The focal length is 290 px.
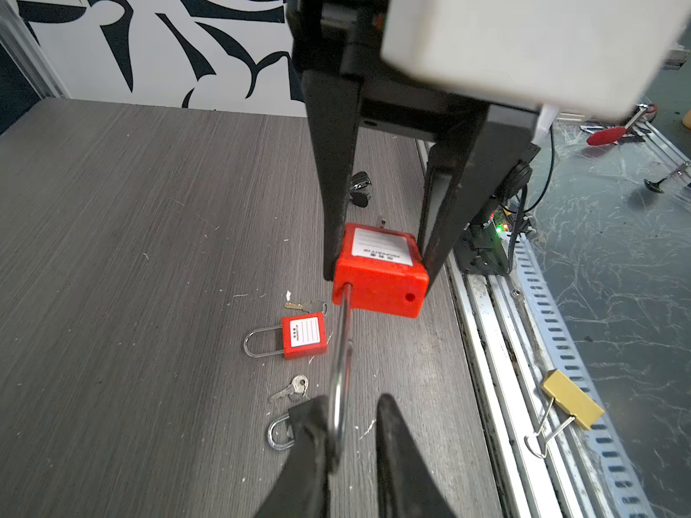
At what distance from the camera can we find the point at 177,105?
0.631m

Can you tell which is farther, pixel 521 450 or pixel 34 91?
pixel 34 91

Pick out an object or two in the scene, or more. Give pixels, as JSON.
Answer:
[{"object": "grey stub", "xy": [382, 222]}]

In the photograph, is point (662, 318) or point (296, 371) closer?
point (296, 371)

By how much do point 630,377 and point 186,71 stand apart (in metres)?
0.844

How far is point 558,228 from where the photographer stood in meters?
0.452

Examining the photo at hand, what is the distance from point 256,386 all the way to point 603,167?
70.6 centimetres

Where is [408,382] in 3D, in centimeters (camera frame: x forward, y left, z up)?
(31.7, -6.9, -12.4)

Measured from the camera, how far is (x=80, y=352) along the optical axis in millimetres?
310

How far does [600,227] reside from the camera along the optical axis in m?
0.458

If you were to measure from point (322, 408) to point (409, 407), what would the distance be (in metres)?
0.250

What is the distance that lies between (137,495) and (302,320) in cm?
18.9

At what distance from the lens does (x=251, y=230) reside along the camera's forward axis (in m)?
0.413

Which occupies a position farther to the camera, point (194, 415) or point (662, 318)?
point (662, 318)

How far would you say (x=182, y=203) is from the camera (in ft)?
1.419

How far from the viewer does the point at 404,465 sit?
0.065m

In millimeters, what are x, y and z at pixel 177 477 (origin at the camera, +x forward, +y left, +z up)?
(261, 145, -176)

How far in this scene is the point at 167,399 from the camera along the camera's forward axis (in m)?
0.292
